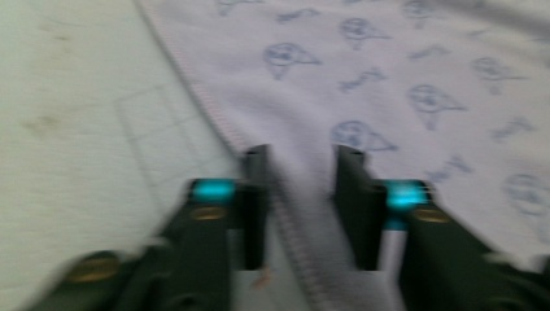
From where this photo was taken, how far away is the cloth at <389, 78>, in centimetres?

15.3 centimetres.

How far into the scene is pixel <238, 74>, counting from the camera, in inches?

5.6 inches.

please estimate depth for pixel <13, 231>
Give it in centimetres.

9.5 centimetres.

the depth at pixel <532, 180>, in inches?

5.0 inches.

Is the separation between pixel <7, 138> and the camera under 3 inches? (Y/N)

N.

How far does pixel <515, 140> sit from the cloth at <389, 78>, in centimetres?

6.8 centimetres.

